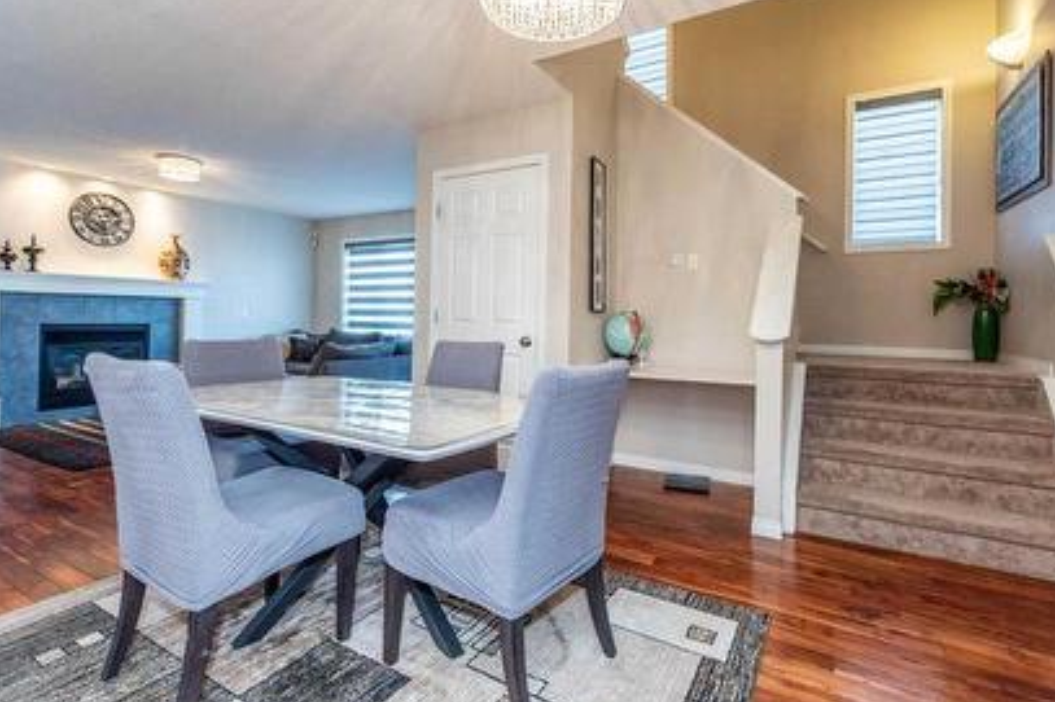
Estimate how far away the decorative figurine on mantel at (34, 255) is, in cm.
503.1
